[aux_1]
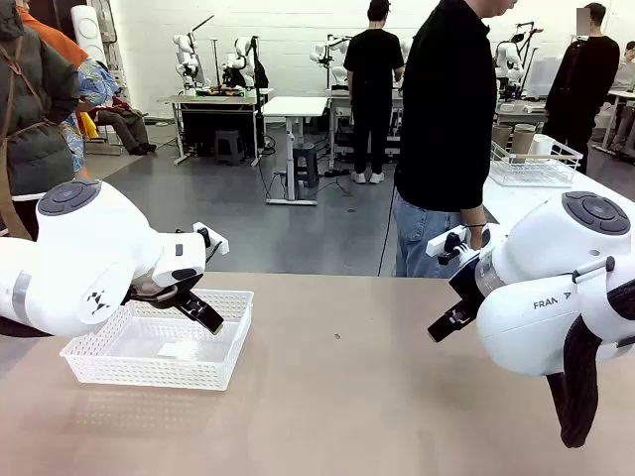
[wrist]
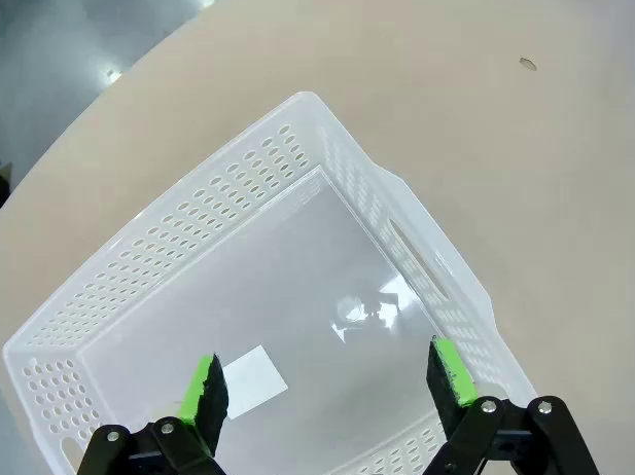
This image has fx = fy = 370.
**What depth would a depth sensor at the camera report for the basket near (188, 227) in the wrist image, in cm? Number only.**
22.7

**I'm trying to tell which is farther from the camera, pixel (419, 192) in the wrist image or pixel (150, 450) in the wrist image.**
pixel (419, 192) in the wrist image

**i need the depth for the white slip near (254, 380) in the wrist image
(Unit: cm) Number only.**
24.3

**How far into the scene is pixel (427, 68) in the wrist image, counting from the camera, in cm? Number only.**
25.7

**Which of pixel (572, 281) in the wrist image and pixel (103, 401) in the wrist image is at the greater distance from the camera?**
pixel (103, 401) in the wrist image

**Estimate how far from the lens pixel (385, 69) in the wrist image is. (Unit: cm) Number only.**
26.2

